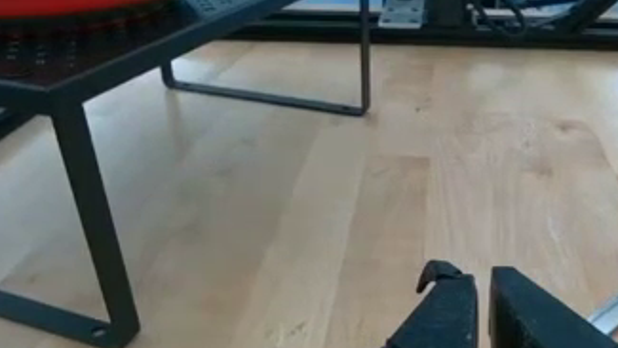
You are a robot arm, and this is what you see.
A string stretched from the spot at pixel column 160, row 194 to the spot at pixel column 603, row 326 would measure 30.4 cm.
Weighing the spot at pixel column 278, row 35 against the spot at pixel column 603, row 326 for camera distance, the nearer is the spot at pixel column 603, row 326.
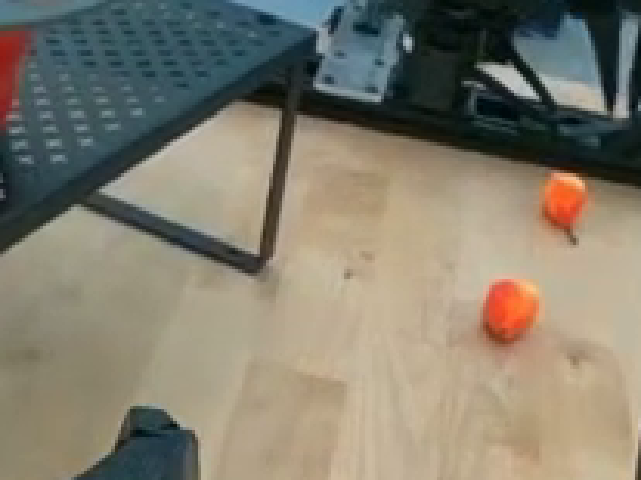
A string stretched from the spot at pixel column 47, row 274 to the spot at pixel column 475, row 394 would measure 22.7 cm.
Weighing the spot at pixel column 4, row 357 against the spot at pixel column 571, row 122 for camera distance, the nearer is the spot at pixel column 4, row 357.
